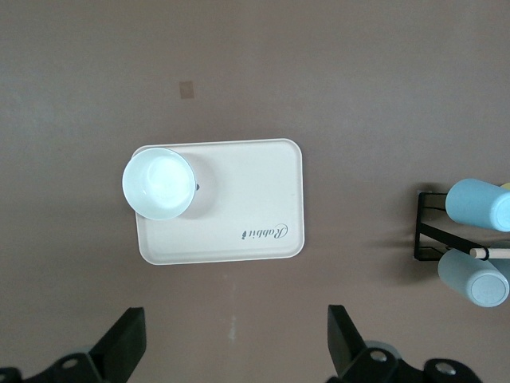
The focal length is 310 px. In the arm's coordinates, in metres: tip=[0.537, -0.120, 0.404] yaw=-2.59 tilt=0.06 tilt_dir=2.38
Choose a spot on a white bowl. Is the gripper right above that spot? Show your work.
White bowl: pixel (158, 177)
Where the gripper would land: (248, 195)
Gap right in the picture ≈ -0.159 m
Gap up in the picture ≈ 0.039 m
Picture right, in the arm's axes = (cos(yaw), sin(yaw)) = (cos(-2.59), sin(-2.59)) = (-0.852, -0.524)
Picture up, in the arm's axes = (-sin(yaw), cos(yaw)) = (0.524, -0.852)
Move = gap right × picture right + gap up × picture up = -0.159 × (-0.852, -0.524) + 0.039 × (0.524, -0.852) = (0.156, 0.050) m
Goal = tip + move = (0.537, -0.120) + (0.156, 0.050) = (0.693, -0.070) m
Length of the move = √(0.156² + 0.050²) = 0.164 m
Lined up (within 0.02 m)? 0.164 ≥ 0.02, so no
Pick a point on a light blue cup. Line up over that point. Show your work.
Light blue cup: pixel (479, 203)
Where the gripper would land: (248, 195)
Gap right in the picture ≈ 0.337 m
Gap up in the picture ≈ 0.002 m
Picture right, in the arm's axes = (cos(yaw), sin(yaw)) = (cos(-2.59), sin(-2.59)) = (-0.852, -0.524)
Picture up, in the arm's axes = (-sin(yaw), cos(yaw)) = (0.524, -0.852)
Move = gap right × picture right + gap up × picture up = 0.337 × (-0.852, -0.524) + 0.002 × (0.524, -0.852) = (-0.286, -0.178) m
Goal = tip + move = (0.537, -0.120) + (-0.286, -0.178) = (0.251, -0.298) m
Length of the move = √((-0.286)² + (-0.178)²) = 0.337 m
Lined up to begin with (within 0.02 m)? 0.337 ≥ 0.02, so no
